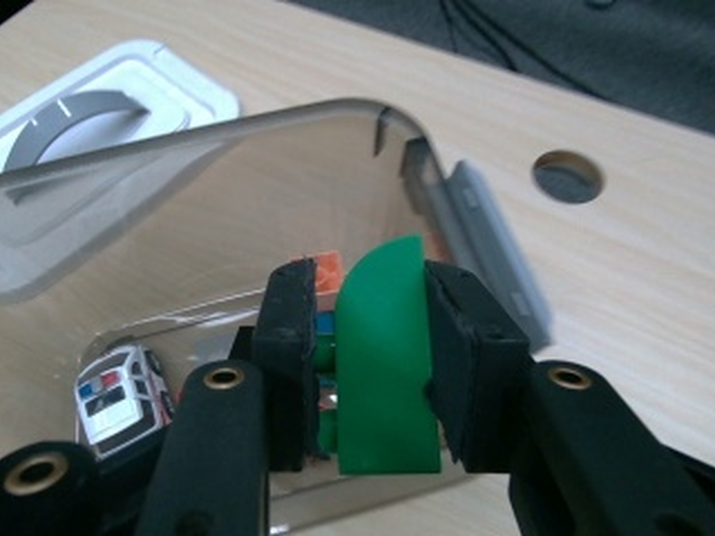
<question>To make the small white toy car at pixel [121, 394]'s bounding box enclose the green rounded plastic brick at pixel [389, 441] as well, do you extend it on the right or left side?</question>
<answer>Right.</answer>
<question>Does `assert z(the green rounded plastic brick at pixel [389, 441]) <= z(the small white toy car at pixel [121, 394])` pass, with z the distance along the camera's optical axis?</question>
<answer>Yes.</answer>
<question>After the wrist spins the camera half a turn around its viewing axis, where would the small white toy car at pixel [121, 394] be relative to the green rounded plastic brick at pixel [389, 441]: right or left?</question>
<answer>Right.</answer>
